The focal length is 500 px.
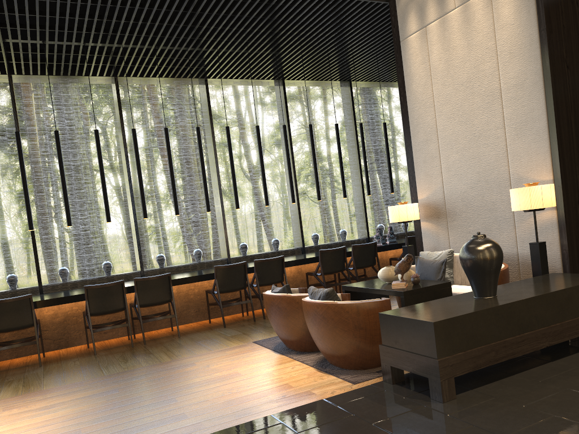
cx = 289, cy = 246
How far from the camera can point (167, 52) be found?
25.8ft

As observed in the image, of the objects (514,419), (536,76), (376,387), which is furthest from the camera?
(536,76)

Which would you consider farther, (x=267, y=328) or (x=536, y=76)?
(x=267, y=328)

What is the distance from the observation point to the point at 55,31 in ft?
20.0

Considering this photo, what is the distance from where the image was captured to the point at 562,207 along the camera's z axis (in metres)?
4.69

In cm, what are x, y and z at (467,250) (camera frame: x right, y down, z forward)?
(132, 3, 370)

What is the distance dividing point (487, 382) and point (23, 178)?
5.86 m

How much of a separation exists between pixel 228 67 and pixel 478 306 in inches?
254

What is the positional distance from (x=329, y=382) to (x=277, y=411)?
0.61 m

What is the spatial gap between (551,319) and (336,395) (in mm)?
1661

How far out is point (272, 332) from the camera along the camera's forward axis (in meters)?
5.94

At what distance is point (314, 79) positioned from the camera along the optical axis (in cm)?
953

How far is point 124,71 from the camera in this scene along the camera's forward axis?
311 inches

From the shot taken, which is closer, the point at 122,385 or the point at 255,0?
the point at 122,385

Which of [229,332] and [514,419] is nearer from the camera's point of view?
[514,419]

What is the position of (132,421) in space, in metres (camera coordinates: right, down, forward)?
(-1.11, 1.23, 3.54)

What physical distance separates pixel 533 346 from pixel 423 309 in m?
0.80

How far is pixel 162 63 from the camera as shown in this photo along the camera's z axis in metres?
7.78

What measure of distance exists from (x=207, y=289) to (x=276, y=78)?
14.2ft

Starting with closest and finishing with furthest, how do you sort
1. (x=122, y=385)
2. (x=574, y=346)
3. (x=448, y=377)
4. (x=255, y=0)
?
(x=448, y=377)
(x=574, y=346)
(x=122, y=385)
(x=255, y=0)

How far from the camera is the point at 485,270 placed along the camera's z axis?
12.0 ft

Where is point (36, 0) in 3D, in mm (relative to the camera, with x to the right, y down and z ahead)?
(-2680, -2610, 5301)

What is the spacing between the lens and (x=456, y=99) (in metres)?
5.68
